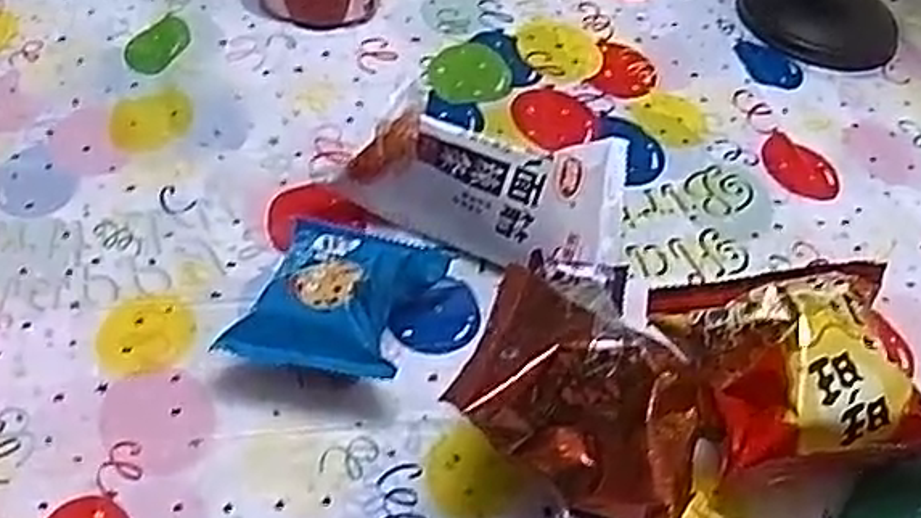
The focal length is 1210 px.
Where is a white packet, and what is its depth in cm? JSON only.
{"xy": [492, 189], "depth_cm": 47.8}
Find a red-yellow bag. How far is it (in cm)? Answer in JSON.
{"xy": [822, 382], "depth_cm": 38.9}
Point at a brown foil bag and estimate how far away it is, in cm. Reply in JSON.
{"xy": [573, 406], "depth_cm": 38.1}
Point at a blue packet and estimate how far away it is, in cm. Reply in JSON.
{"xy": [323, 301], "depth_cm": 43.7}
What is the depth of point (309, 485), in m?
0.427
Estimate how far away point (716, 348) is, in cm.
41.9
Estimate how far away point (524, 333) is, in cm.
38.8
